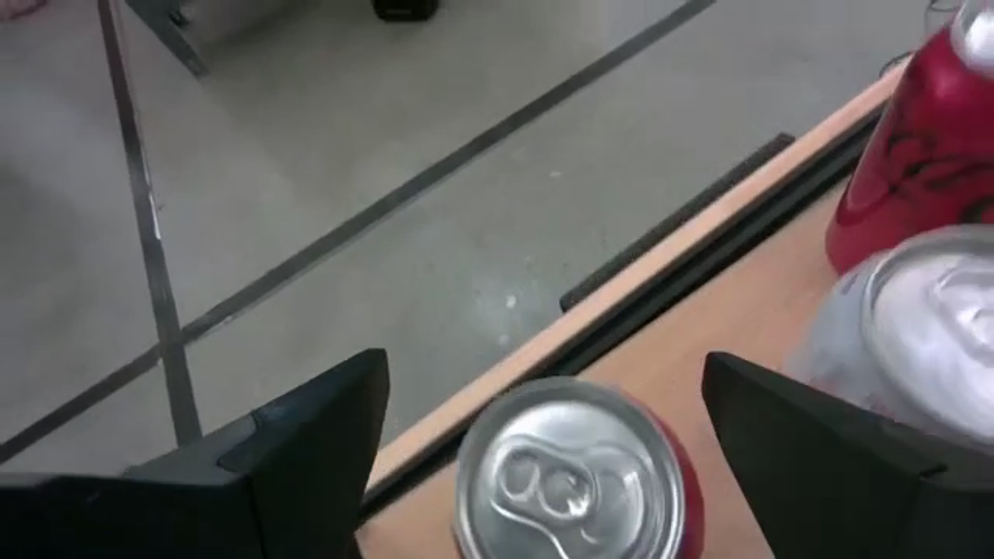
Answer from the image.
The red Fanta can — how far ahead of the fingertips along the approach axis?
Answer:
86 mm.
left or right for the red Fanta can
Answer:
Right.
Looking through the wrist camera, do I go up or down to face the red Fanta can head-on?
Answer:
Up.
